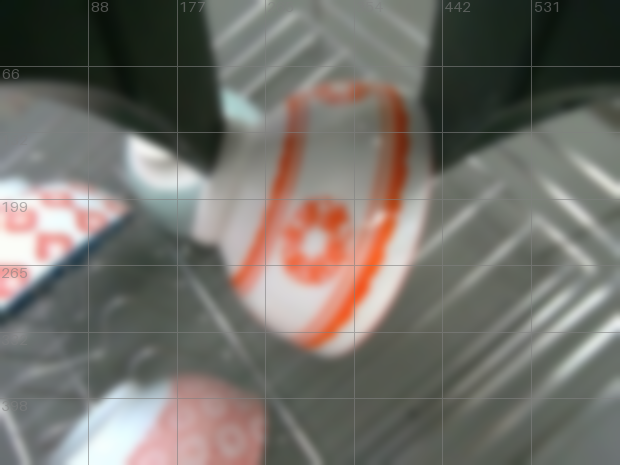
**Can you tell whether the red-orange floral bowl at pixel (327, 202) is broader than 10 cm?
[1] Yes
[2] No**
2

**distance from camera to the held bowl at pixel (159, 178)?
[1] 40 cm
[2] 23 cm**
2

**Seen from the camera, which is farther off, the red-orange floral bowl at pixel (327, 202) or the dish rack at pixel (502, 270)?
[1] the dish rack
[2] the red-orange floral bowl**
1

